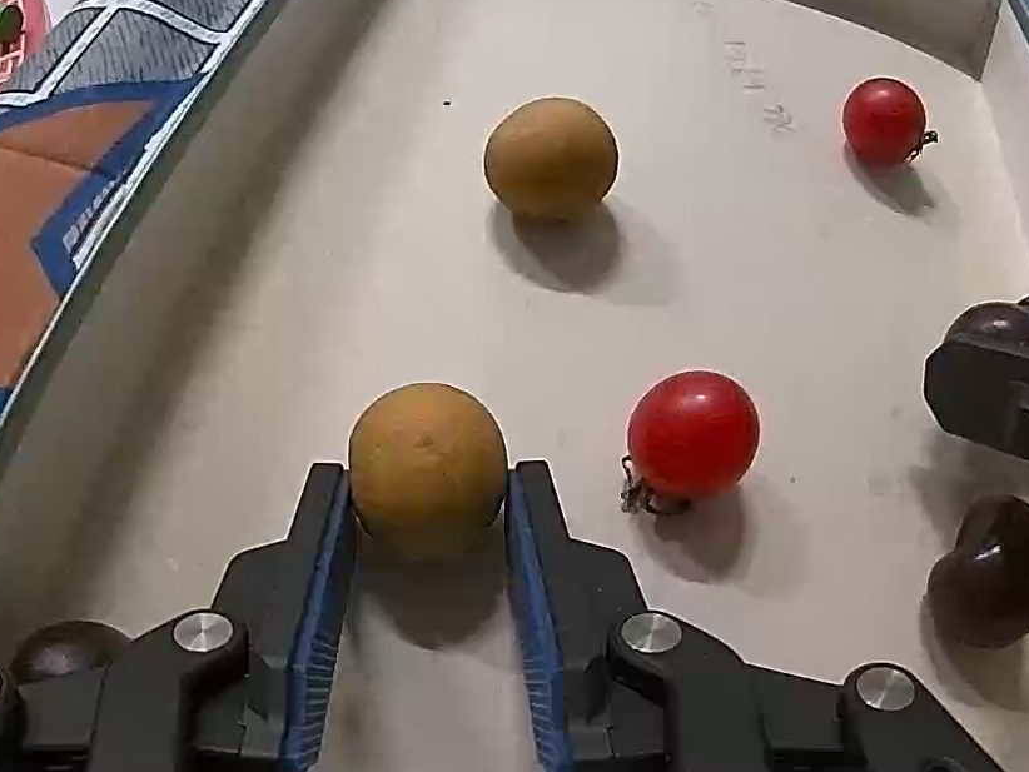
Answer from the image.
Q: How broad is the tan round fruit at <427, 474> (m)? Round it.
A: 0.02 m
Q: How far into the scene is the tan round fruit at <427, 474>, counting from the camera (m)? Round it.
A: 0.11 m
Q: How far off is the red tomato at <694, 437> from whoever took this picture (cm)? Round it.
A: 12 cm
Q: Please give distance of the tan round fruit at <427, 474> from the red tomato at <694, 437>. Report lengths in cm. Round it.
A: 4 cm
